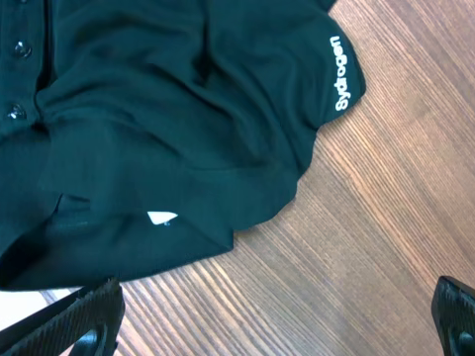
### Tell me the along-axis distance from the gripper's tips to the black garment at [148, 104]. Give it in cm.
Approx. 11.9 cm

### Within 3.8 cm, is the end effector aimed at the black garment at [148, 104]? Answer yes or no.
No

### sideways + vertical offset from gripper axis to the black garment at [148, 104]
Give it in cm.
7.8 cm left / 2.8 cm up

